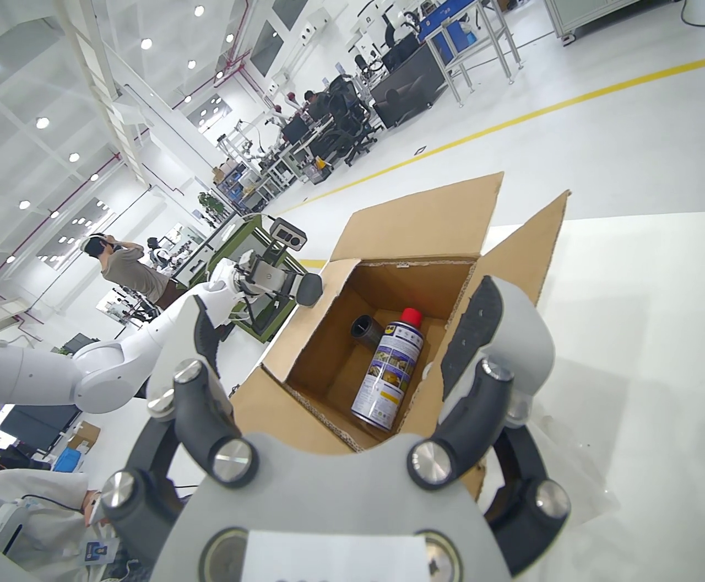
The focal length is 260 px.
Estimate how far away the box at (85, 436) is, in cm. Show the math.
Actual size ≈ 31.0 cm
Edges: (77, 449), (92, 425)
Size in the image = sqrt((92 - 77)^2 + (449 - 425)^2) = 28 px
Distance = focal length * actual size / size in the image = 260 * 31.0 / 28 = 287.9 cm
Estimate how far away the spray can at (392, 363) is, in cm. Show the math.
Actual size ≈ 19.2 cm
Edges: (369, 423), (415, 309)
Size in the image = sqrt((415 - 369)^2 + (423 - 309)^2) = 123 px
Distance = focal length * actual size / size in the image = 260 * 19.2 / 123 = 40.6 cm
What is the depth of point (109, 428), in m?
3.038
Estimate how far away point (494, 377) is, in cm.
6.7
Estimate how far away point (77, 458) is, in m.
2.825
